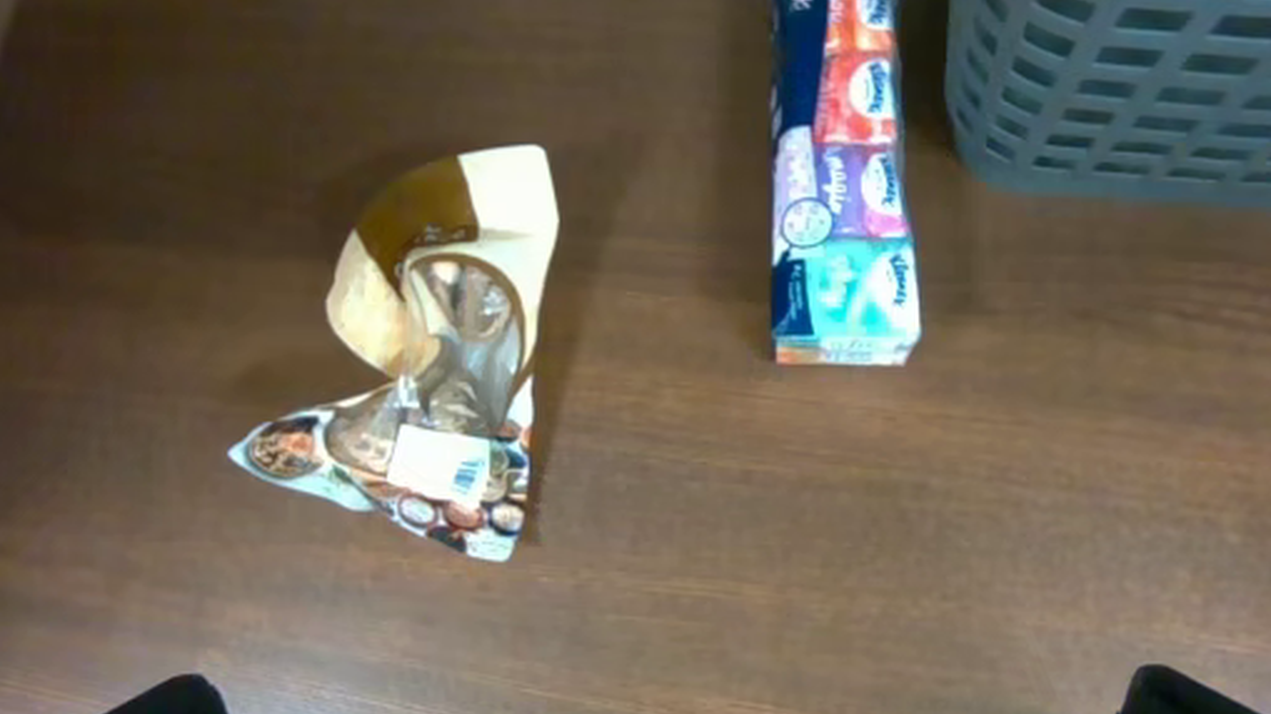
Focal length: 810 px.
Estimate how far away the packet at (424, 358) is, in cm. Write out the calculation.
True span ≈ 19.9 cm
Edges: (368, 509), (502, 149)
Span in the image = √((502 - 368)² + (509 - 149)²) = 384 px
Depth = focal length × true span / span in the image = 810 × 19.9 / 384 = 42.0 cm
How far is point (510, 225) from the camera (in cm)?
43.9
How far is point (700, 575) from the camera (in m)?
0.430
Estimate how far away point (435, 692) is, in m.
0.426
